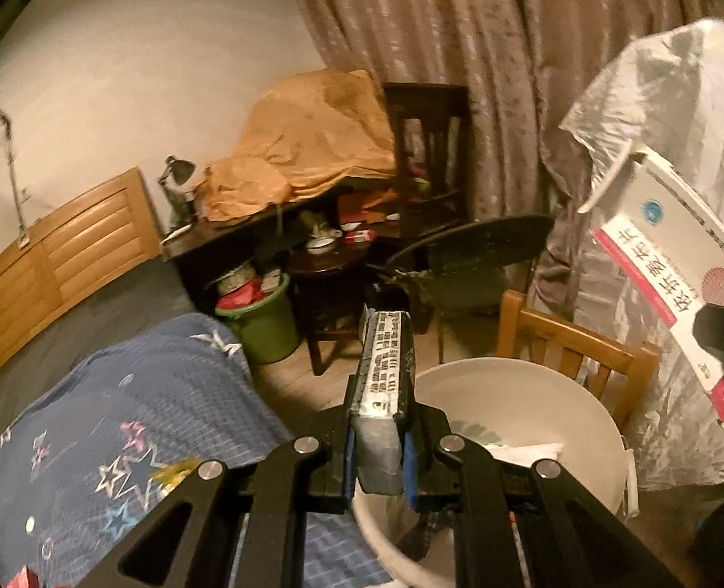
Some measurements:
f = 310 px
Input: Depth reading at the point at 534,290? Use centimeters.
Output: around 103.7 cm
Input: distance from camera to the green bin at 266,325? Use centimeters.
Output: around 117.9 cm
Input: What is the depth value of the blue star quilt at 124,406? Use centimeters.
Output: around 39.0 cm
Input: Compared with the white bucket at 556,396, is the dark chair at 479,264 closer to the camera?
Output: nope
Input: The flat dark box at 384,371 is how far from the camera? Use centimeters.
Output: around 9.9 cm
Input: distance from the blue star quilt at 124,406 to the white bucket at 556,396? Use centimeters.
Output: around 63.2 cm
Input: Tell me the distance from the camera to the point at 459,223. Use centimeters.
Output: around 123.1 cm
